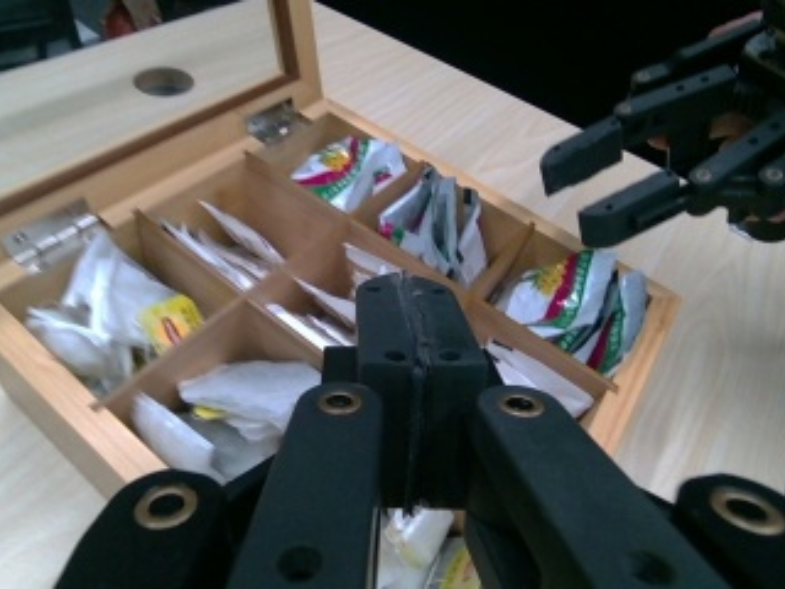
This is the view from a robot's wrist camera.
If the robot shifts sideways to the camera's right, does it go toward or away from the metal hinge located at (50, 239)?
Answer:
away from
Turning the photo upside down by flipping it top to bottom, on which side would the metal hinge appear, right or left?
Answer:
left
